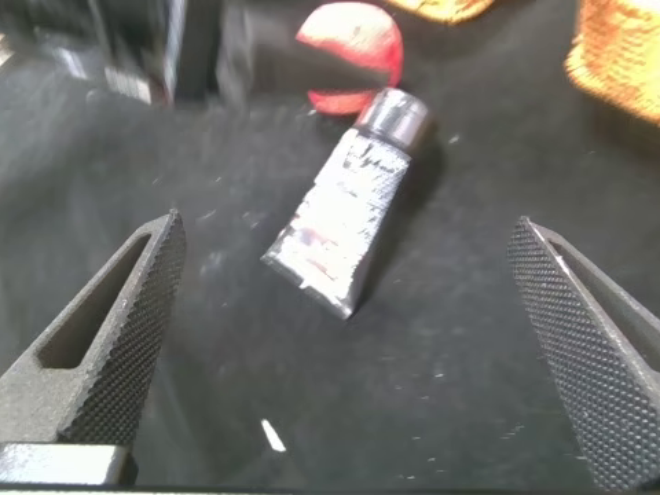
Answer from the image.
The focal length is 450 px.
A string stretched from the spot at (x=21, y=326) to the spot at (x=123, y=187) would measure 14.9 cm.
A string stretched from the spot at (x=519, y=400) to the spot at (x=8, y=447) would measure 20.7 cm.
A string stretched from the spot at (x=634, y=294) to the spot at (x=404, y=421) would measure 12.4 cm.
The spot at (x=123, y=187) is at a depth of 40.1 cm.
